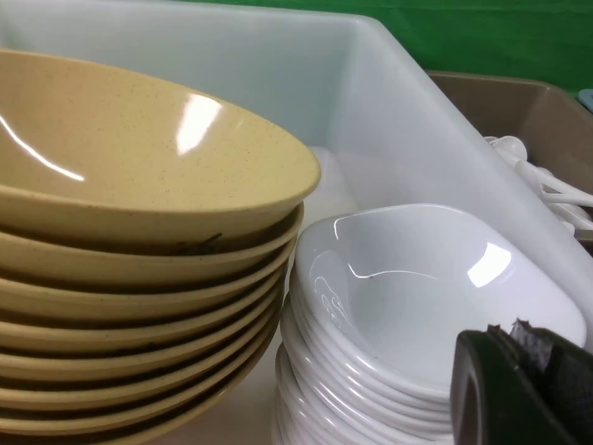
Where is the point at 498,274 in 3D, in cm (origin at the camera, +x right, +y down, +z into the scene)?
(11.0, 2.8, 30.3)

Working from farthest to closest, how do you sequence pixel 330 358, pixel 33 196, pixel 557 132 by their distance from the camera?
pixel 557 132 → pixel 330 358 → pixel 33 196

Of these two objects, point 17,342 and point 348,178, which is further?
point 348,178

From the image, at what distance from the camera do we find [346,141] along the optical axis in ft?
2.036

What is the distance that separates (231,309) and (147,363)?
0.040 metres

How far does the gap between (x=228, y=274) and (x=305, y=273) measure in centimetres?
5.4

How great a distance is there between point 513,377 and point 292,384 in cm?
18.0

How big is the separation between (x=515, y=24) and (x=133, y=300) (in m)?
0.646

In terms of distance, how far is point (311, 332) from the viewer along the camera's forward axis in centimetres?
24.6

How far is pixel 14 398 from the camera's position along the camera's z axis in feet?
0.619

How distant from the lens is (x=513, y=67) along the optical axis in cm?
71.7

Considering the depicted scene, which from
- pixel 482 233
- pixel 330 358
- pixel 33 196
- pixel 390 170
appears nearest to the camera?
pixel 33 196

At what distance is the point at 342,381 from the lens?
23.0cm

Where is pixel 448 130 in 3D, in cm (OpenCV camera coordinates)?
(11.5, -7.0, 42.3)

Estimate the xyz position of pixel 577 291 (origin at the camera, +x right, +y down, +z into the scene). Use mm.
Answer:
(142, 35, 283)

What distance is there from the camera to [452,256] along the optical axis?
318mm

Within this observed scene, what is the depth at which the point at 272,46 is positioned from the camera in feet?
1.927

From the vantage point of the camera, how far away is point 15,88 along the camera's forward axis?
327 millimetres

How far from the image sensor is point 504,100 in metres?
0.705

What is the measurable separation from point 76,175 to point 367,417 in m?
0.225

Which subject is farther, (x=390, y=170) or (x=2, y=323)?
(x=390, y=170)

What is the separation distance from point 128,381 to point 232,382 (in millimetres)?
56
